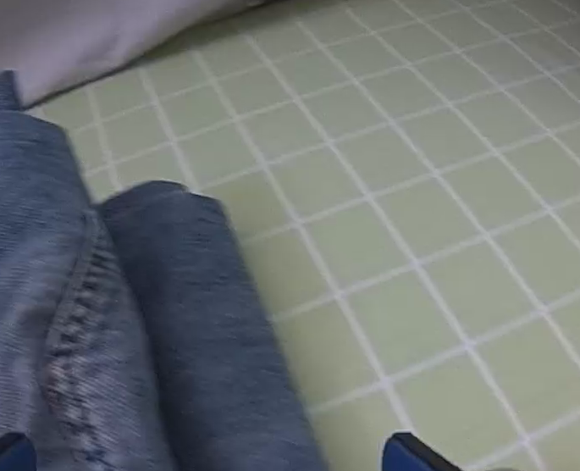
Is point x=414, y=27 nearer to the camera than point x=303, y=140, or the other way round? Of point x=303, y=140 and point x=414, y=27, the shallower in depth is point x=303, y=140.
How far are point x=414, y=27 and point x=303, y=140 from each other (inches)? From point x=414, y=27 to point x=303, y=140 it is 5.5 inches.
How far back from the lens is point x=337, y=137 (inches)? The estimated depth of point x=337, y=137 from the camera is 13.4 inches.
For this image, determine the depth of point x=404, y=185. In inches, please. The estimated depth of point x=404, y=185 from the camera is 12.2 inches.
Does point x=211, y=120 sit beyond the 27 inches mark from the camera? no
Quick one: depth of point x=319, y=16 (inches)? In camera coordinates, point x=319, y=16 has a depth of 17.1 inches.
